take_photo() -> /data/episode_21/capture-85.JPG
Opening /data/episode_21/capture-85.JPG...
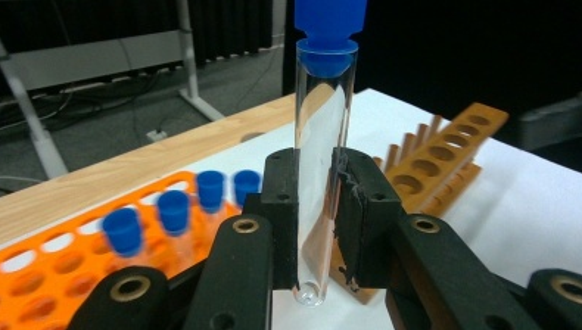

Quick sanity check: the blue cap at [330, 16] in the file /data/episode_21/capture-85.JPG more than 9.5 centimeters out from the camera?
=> no
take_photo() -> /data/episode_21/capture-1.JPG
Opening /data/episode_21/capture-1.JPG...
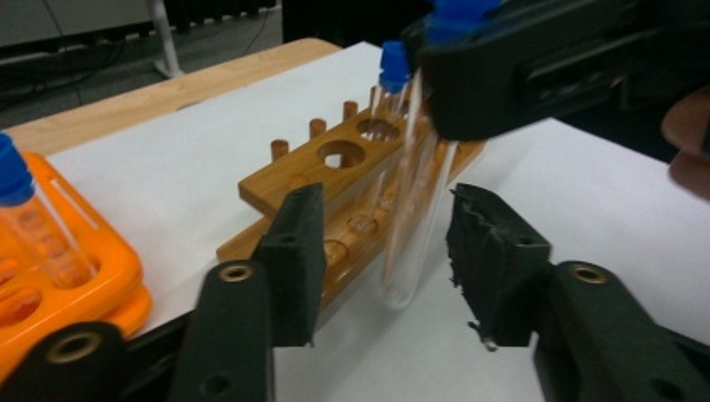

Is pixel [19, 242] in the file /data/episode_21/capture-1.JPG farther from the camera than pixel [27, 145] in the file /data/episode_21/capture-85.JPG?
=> no
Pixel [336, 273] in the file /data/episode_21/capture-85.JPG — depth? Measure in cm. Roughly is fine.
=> 25 centimeters
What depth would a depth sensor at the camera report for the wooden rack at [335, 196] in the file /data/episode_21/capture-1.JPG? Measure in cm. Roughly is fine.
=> 15 centimeters
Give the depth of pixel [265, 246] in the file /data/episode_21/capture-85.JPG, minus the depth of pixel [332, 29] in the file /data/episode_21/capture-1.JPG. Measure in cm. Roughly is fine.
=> -131 centimeters
